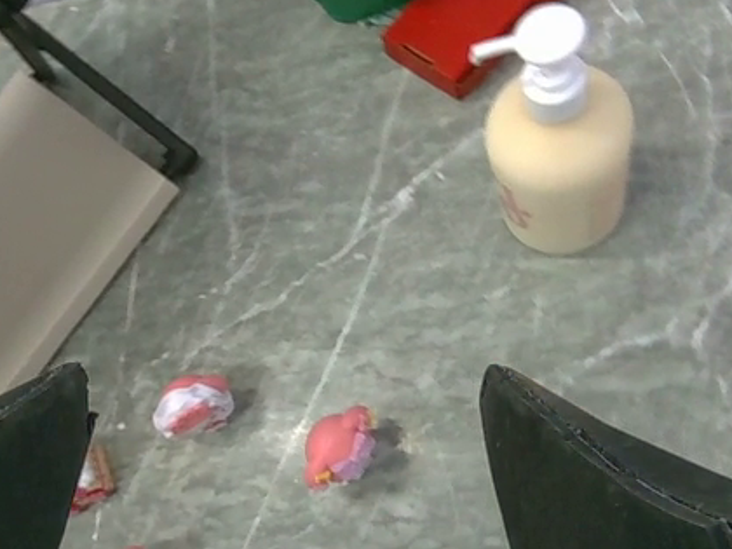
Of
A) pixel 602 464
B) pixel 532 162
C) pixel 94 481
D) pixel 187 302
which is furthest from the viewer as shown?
pixel 187 302

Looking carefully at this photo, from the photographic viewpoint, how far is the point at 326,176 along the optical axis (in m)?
0.55

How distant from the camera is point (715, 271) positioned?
17.37 inches

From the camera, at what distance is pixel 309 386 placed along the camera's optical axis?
491 mm

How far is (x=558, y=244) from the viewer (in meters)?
0.45

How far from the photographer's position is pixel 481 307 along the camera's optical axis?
0.47 meters

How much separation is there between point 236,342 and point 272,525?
0.453 feet

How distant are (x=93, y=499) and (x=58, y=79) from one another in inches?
16.62

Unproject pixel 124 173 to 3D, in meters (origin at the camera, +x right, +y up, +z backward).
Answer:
(-0.207, 0.087, -0.575)

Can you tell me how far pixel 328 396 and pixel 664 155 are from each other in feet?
0.92

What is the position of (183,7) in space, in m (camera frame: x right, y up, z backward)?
(-0.176, 0.258, -0.656)

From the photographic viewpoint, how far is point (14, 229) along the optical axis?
592 millimetres

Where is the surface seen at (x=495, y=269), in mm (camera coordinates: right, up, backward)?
(88, 3, -481)

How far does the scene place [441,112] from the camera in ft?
1.75

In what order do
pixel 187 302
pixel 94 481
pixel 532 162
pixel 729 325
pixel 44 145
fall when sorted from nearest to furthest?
pixel 532 162
pixel 729 325
pixel 94 481
pixel 187 302
pixel 44 145

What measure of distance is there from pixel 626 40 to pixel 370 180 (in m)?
0.21

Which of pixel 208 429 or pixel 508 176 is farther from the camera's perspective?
pixel 208 429

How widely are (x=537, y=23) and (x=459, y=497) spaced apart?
0.28 metres

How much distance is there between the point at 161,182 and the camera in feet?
1.84

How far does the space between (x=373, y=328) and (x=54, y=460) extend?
0.37m

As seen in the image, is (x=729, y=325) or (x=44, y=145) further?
(x=44, y=145)

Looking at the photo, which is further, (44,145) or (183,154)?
(44,145)

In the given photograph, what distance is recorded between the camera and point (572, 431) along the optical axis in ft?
0.35
